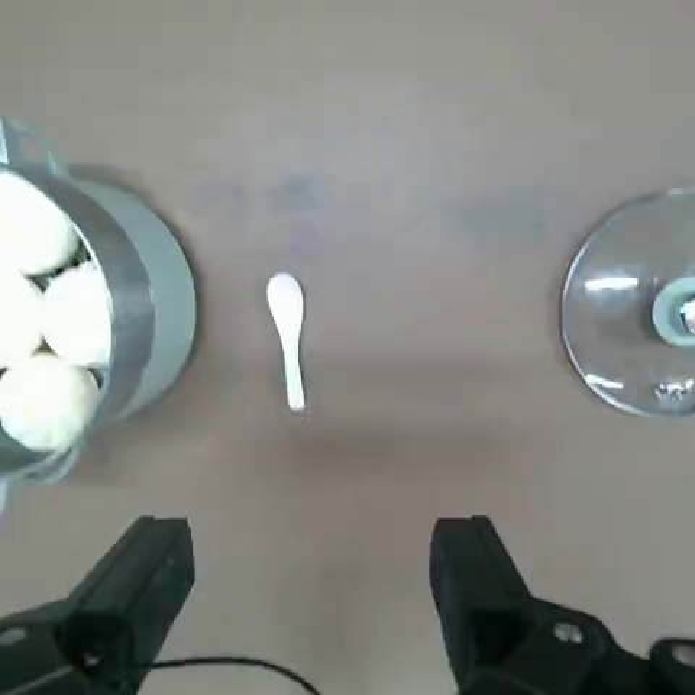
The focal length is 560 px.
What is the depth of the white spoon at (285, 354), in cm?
60.4
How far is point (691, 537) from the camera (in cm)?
63.2
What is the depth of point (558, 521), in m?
0.631
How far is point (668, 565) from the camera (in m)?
0.638
